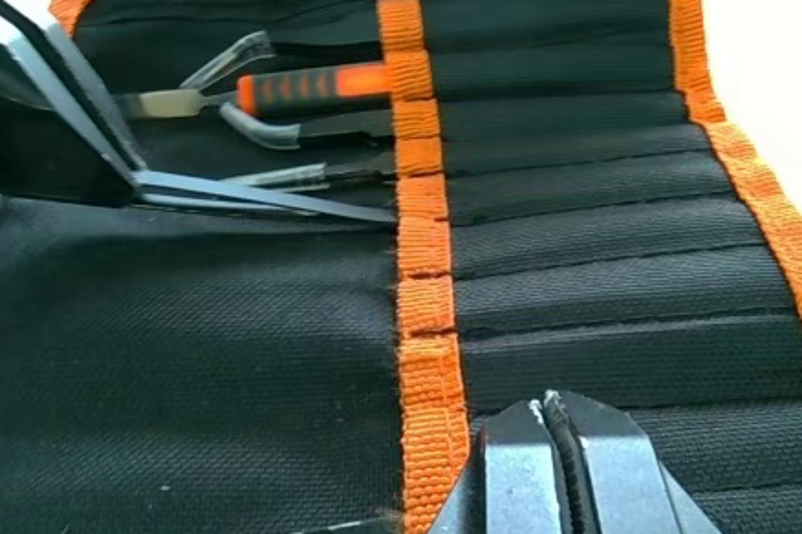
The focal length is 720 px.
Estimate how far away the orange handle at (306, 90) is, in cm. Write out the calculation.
True span: about 3.6 cm
Edges: (238, 98), (387, 81)
Span in pixels = sqrt((387 - 238)^2 + (98 - 81)^2) = 150 px
Distance = focal length * true span / span in pixels = 720 * 3.6 / 150 = 17.3 cm
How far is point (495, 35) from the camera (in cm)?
17.0
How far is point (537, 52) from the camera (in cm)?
16.8
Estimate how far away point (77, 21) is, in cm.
18.0
